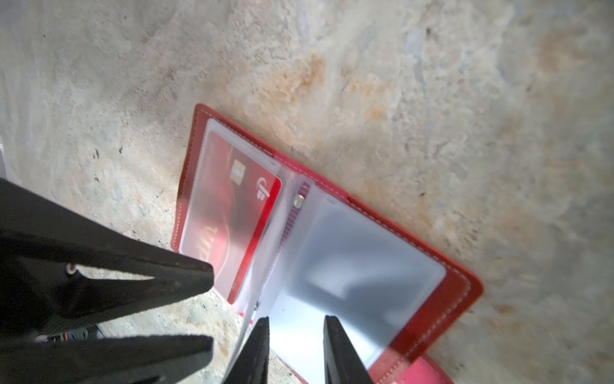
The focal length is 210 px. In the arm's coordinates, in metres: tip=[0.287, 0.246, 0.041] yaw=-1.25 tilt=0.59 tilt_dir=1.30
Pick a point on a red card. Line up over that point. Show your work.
Red card: at (237, 189)
Spot straight below the gripper: (316, 300)
Gap right in the picture ≈ -0.054 m
Gap up in the picture ≈ 0.054 m
Picture right, in the arm's axes = (cos(yaw), sin(yaw)) = (cos(-1.25), sin(-1.25)) = (0.315, -0.949)
Picture up, in the arm's axes = (-sin(yaw), cos(yaw)) = (0.949, 0.315)
Move = gap right * picture right + gap up * picture up = -0.054 * (0.315, -0.949) + 0.054 * (0.949, 0.315) = (0.034, 0.068) m
New position = tip + move = (0.287, 0.246) + (0.034, 0.068) = (0.321, 0.314) m
Distance to move = sqrt(0.034^2 + 0.068^2) = 0.076 m
Lined up to begin with (within 0.02 m)? 0.076 >= 0.02, so no
